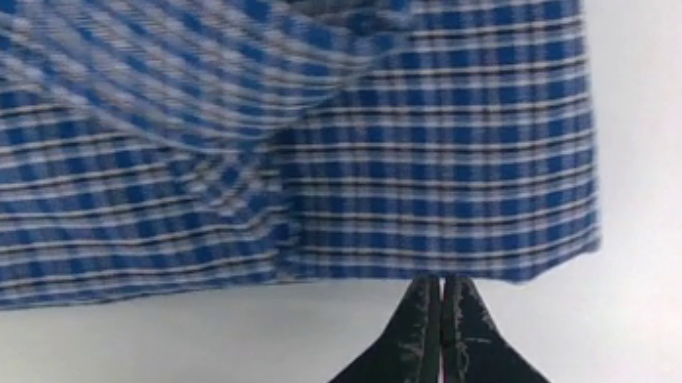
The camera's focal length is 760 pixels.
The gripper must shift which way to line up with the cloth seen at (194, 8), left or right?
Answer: left
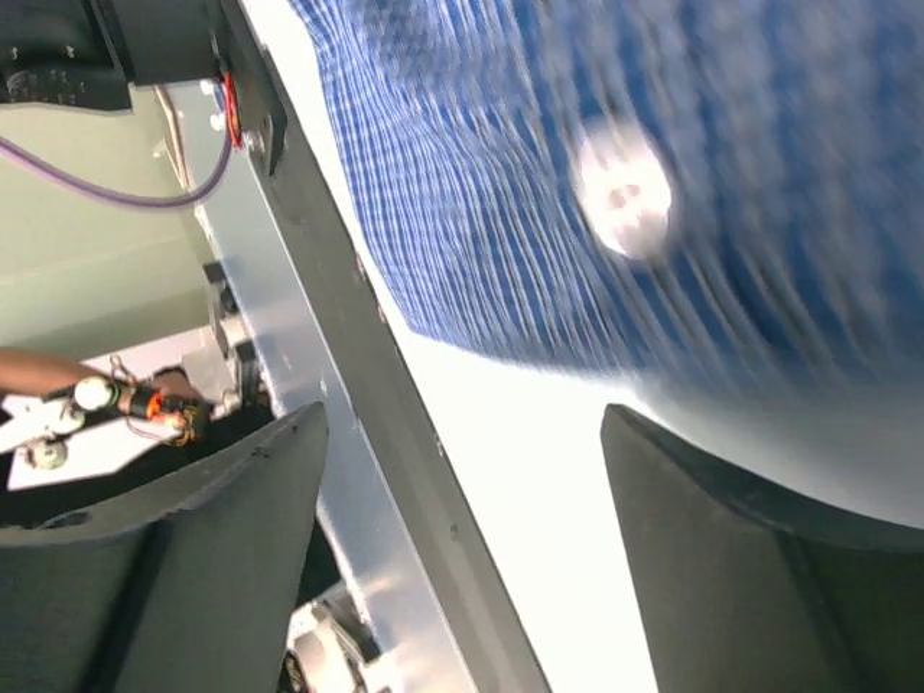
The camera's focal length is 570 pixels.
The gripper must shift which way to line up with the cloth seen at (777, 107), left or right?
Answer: right
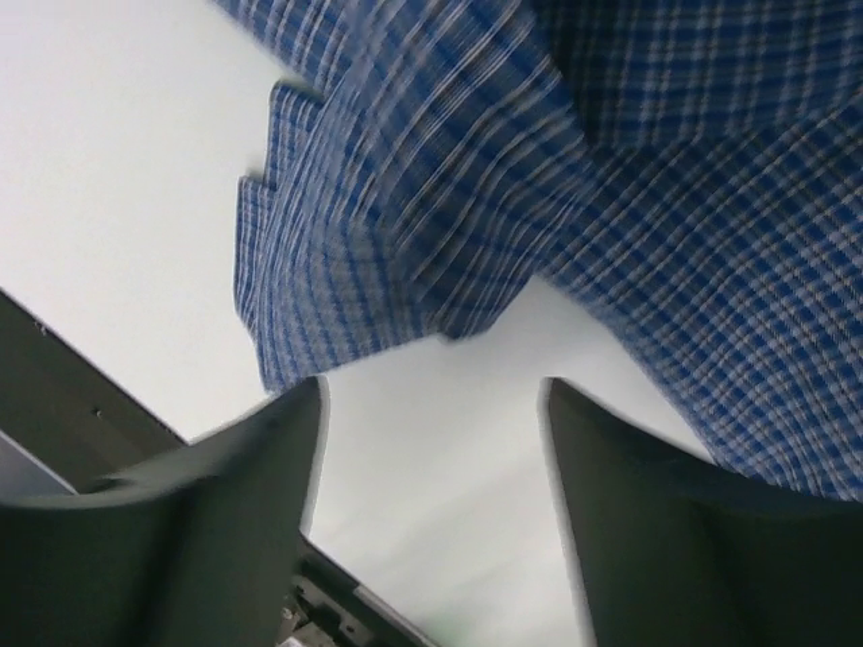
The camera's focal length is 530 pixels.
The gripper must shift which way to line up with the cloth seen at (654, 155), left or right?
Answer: right
